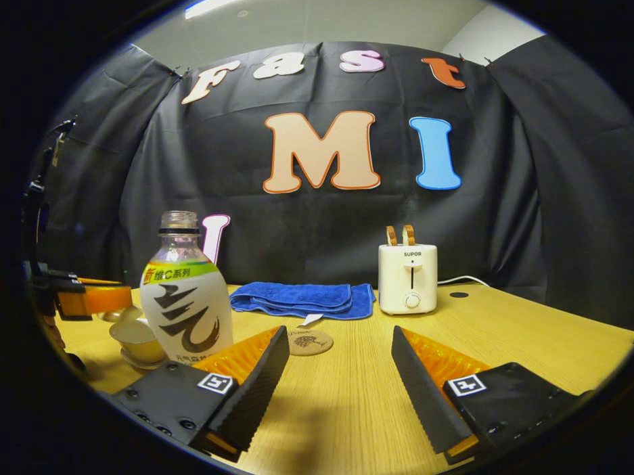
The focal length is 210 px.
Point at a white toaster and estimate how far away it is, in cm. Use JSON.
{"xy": [408, 277], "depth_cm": 42.7}
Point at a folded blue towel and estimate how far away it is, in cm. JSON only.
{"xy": [302, 299], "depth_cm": 49.1}
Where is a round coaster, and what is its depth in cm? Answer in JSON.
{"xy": [310, 342], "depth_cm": 32.3}
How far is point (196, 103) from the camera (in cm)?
65.6
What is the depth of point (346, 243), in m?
0.73
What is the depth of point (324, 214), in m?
0.71
